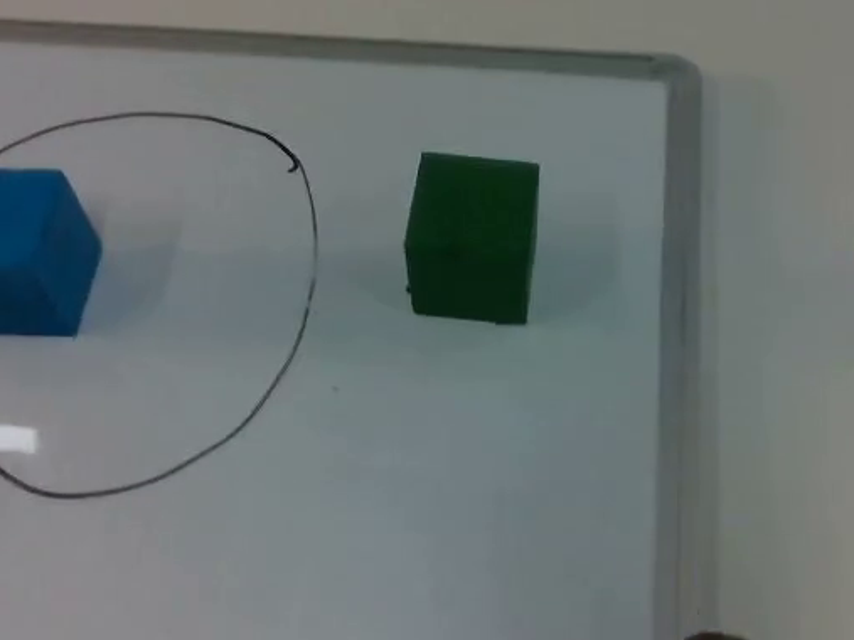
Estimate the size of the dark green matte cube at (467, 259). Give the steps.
True size ≈ 6.6 cm
Endpoints: (462, 317), (478, 158)
Size in pixels = sqrt((478 - 462)^2 + (317 - 158)^2) = 160 px
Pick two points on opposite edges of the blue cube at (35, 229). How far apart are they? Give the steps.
True size ≈ 6.7 cm
Endpoints: (35, 170), (35, 334)
Size in pixels = 334 - 170 = 164 px
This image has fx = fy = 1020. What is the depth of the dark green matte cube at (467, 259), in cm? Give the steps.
Depth = focal length * true size / size in pixels = 1020 * 6.6 / 160 = 42.1 cm
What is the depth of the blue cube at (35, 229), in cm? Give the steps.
Depth = focal length * true size / size in pixels = 1020 * 6.7 / 164 = 41.7 cm
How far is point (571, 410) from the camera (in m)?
0.424
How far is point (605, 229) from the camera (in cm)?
47.1
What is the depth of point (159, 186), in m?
0.487
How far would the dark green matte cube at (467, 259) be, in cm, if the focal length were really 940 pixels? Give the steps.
Depth = focal length * true size / size in pixels = 940 * 6.6 / 160 = 38.8 cm
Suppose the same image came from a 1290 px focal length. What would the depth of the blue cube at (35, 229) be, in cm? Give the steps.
Depth = focal length * true size / size in pixels = 1290 * 6.7 / 164 = 52.7 cm
